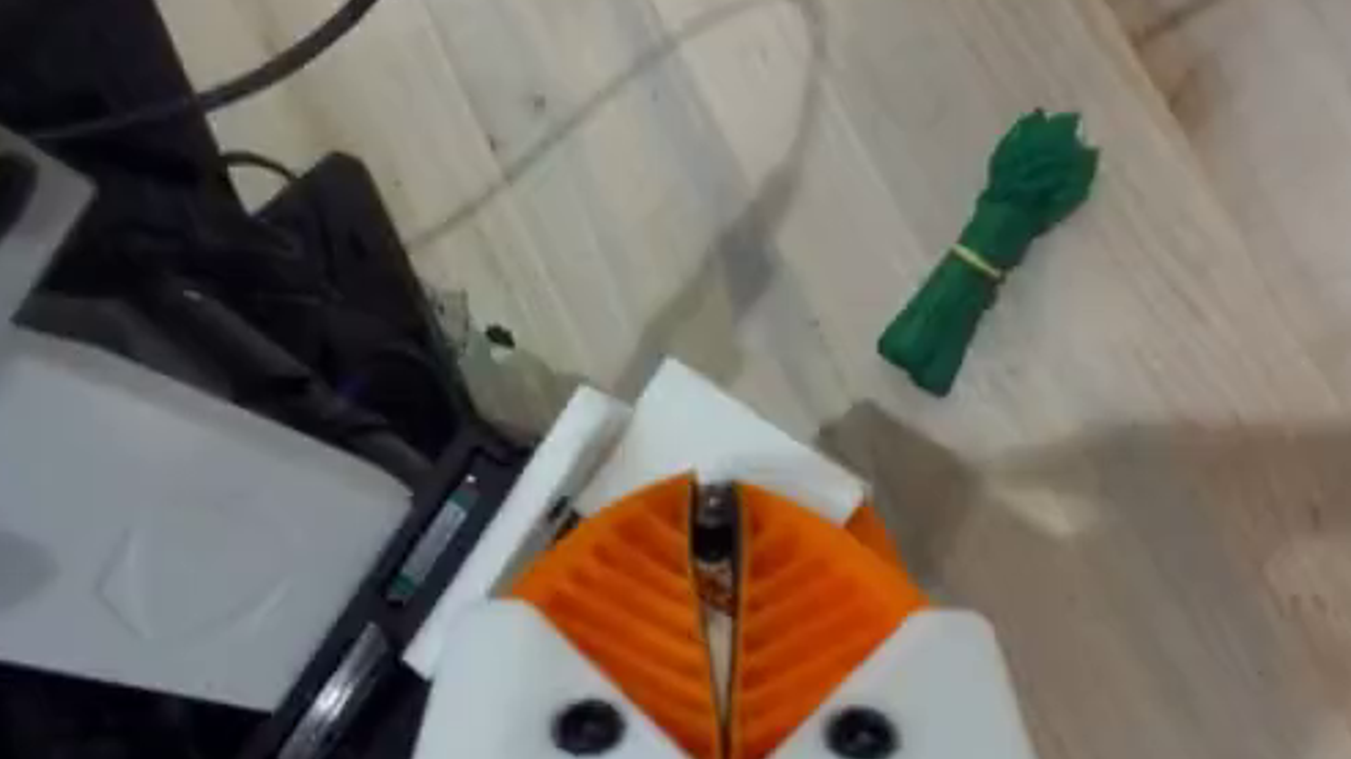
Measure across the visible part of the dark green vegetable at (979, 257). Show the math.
Physical span ~ 9.7 cm
Opposite edges: (901, 368), (1079, 118)
Span in the image = sqrt((1079 - 901)**2 + (368 - 118)**2) = 307 px
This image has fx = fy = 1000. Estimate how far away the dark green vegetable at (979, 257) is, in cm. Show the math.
Depth = focal length * physical span / span in the image = 1000 * 9.7 / 307 = 31.6 cm
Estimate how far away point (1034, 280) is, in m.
0.350
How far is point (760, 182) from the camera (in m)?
0.386
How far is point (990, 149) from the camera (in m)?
0.355
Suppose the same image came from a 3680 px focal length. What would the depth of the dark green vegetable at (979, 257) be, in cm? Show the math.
Depth = focal length * physical span / span in the image = 3680 * 9.7 / 307 = 116.3 cm
